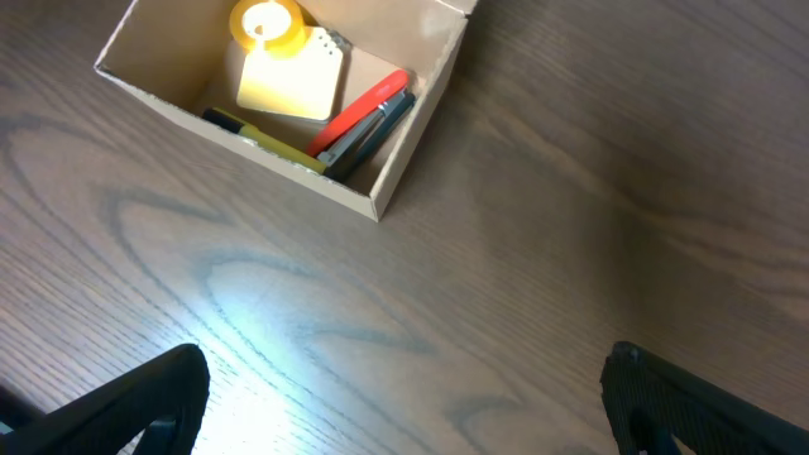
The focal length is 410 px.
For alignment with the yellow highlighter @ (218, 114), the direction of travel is left.
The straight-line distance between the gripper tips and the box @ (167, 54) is 0.30m.
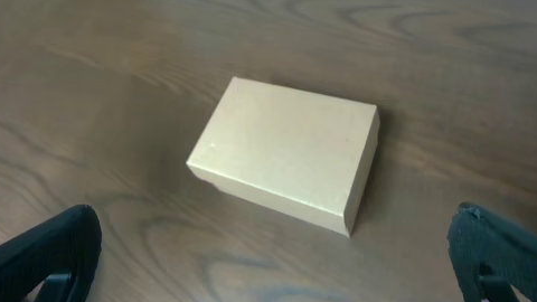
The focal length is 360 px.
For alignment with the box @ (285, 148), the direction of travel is right.
